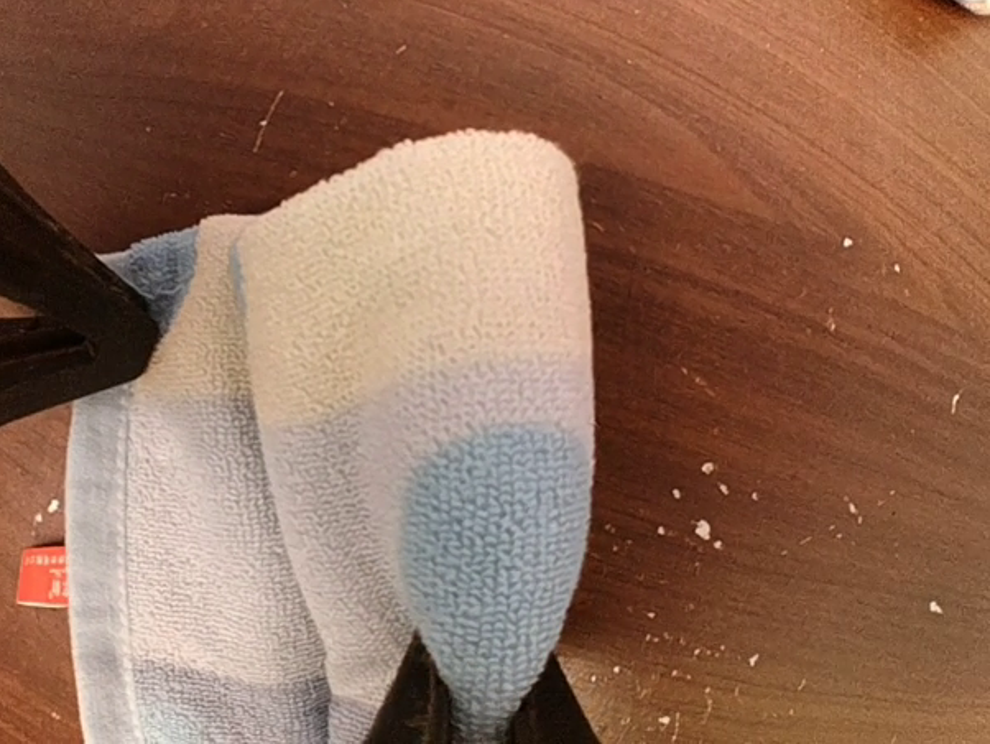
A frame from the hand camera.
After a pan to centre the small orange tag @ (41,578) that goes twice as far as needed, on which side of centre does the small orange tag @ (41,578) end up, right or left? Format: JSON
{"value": "right"}
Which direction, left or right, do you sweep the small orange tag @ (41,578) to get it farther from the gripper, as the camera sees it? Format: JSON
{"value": "left"}
